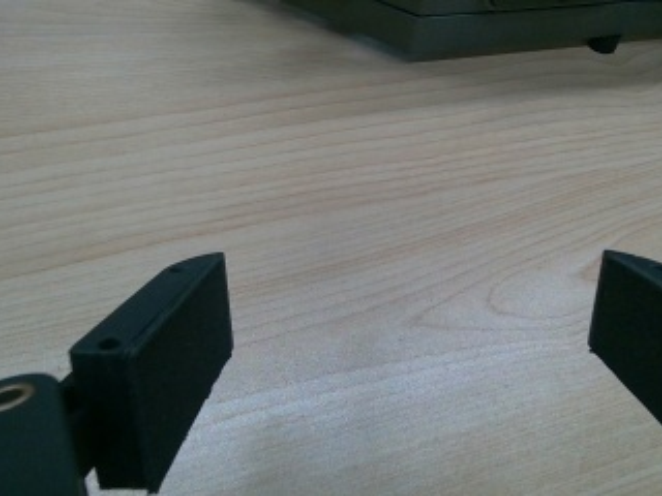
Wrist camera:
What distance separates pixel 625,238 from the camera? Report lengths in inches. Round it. That's 10 in.
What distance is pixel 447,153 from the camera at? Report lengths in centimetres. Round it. That's 28 cm.
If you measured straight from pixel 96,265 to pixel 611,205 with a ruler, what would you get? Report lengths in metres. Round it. Around 0.29 m, point to point.
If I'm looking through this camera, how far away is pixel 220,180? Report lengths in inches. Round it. The depth is 10 in.
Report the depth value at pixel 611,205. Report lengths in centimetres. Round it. 26 cm.
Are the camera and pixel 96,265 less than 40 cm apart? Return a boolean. True
